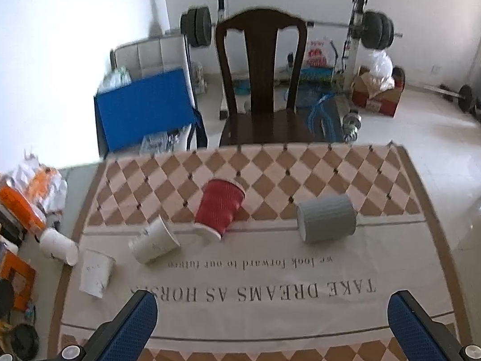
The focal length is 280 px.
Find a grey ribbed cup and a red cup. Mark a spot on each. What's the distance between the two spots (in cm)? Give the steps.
Grey ribbed cup: at (330, 217), depth ≈ 51.1 cm
Red cup: at (223, 197), depth ≈ 54.4 cm
Difference across the image ≈ 21.0 cm
Depth difference = 54.4 - 51.1 = 3.3 cm
Total distance = √(difference across the image² + depth difference²) = √(21.0² + 3.3²) = 21.3 cm
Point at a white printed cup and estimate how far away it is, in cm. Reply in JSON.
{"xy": [59, 247], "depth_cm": 48.4}
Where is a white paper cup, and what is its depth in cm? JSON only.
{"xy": [156, 241], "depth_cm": 49.9}
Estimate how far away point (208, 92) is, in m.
2.24
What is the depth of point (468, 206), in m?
1.53
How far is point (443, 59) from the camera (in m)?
2.08
